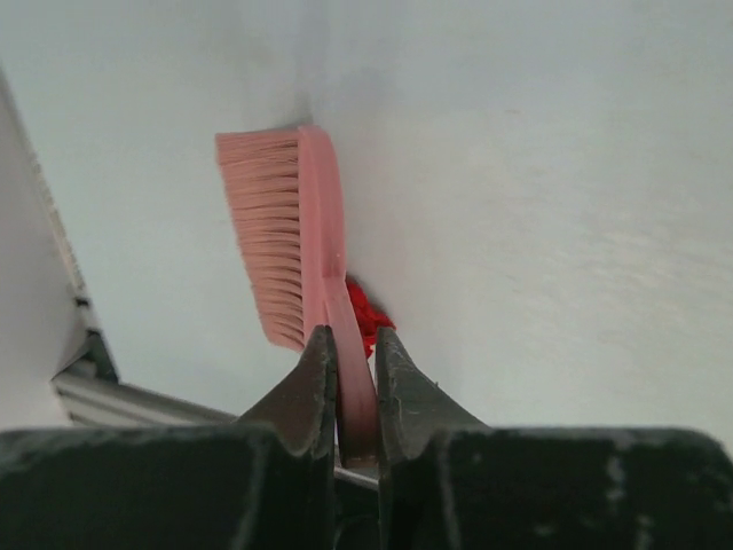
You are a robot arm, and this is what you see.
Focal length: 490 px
Question: Assess if the surface at (451, 380) is at a larger distance from the camera than the surface at (112, 389).
Answer: nope

Question: What's the camera depth reading for the surface at (394, 399)? Tell me briefly.
Answer: Approximately 9 cm.

Question: Estimate the extra distance from the camera to the surface at (102, 401) compared with the surface at (483, 211). Tell me briefly.
Answer: That's about 20 cm.

Question: Need to know the nearer one: the surface at (131, 120) or the surface at (388, 94). Tell me briefly.
Answer: The surface at (388, 94), I think.

